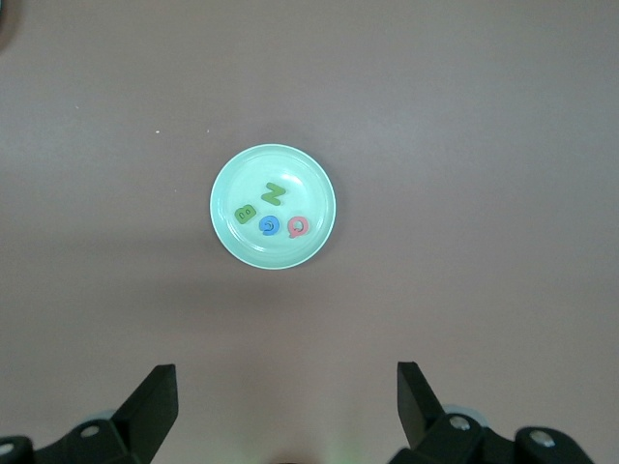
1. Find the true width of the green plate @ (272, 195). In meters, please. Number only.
0.197
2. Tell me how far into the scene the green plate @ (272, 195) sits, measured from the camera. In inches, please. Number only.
24.0
